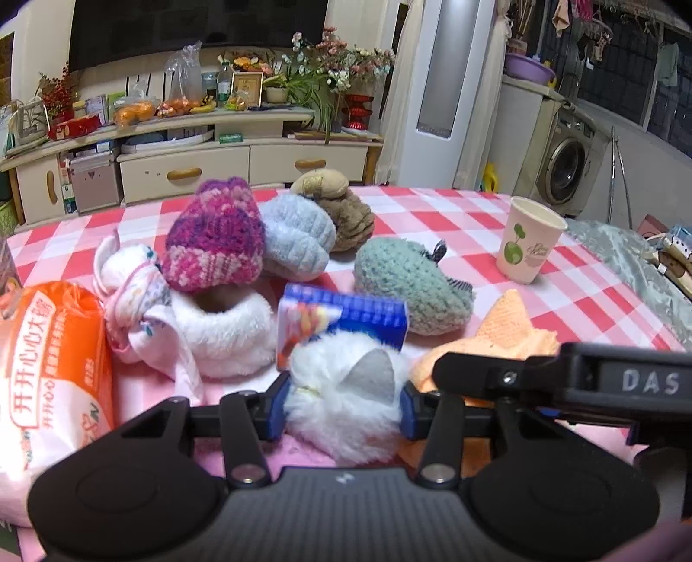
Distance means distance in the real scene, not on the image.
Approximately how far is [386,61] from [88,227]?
1.389m

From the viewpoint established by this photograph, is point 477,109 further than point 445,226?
Yes

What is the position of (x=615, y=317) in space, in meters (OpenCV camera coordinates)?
(0.353, 0.019, 0.309)

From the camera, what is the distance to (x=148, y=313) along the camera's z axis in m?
0.144

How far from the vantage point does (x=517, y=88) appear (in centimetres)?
133.4

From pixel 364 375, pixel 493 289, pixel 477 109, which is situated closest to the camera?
pixel 364 375

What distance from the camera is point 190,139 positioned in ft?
3.322

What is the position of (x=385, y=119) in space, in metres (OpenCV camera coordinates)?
(0.185, -0.824, 1.273)

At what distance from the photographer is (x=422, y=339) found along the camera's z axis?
0.765 ft

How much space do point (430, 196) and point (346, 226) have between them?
0.276 meters

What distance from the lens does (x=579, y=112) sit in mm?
1253

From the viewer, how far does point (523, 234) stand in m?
0.295

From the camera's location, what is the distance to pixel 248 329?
0.554 feet

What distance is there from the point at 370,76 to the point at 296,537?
160.0 cm

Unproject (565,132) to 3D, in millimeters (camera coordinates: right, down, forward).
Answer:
(1252, -963, 1317)

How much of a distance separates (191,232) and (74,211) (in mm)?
1310

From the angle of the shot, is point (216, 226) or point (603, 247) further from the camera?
point (603, 247)

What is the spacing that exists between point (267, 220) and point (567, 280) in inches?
14.96

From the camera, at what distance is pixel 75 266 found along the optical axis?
0.771 ft

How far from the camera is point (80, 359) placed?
108 millimetres

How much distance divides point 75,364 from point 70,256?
23.4cm

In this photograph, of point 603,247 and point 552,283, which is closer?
point 552,283

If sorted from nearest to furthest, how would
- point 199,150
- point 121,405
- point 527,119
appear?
point 121,405
point 199,150
point 527,119
